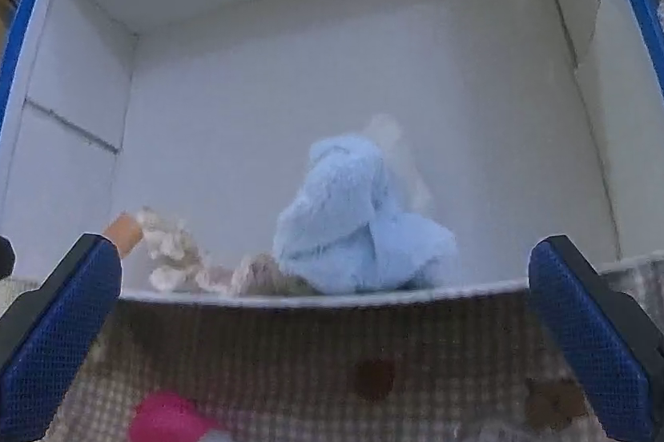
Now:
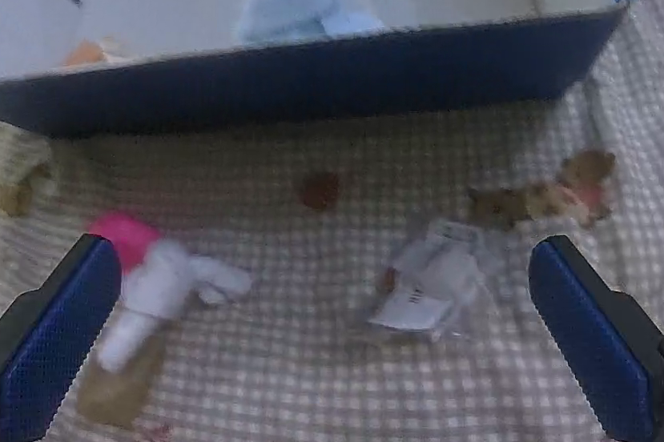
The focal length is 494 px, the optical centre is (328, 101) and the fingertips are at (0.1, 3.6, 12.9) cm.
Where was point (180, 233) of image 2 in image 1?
[228, 414]
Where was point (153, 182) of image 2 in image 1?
[201, 359]
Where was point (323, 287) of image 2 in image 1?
out of view
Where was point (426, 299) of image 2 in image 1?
out of view
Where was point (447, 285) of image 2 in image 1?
out of view
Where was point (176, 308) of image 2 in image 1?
out of view
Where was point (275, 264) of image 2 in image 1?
out of view
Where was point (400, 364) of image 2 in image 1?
out of view
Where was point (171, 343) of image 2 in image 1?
out of view
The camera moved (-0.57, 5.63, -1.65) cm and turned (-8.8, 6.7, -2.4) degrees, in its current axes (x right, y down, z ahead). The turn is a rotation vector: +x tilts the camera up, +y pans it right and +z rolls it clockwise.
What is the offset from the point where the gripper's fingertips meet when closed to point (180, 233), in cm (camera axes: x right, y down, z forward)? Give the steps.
In image 1: (228, 414)
Lens distortion: too large to triangulate
Depth ≈ 24.9 cm
Right of the camera ≈ -7.9 cm
Down from the camera ≈ 7.1 cm
Offset = (right, down, depth) − fingertips = (-7.9, 7.1, 24.9) − (0.1, 3.6, 12.9) = (-8.0, 3.5, 12.0) cm
Between the fingers? no
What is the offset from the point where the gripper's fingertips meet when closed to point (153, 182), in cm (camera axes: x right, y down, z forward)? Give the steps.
In image 1: (201, 359)
Lens distortion: too large to triangulate
Depth ≈ 27.0 cm
Right of the camera ≈ -10.1 cm
Down from the camera ≈ 4.7 cm
Offset = (right, down, depth) − fingertips = (-10.1, 4.7, 27.0) − (0.1, 3.6, 12.9) = (-10.2, 1.1, 14.1) cm
Between the fingers? no
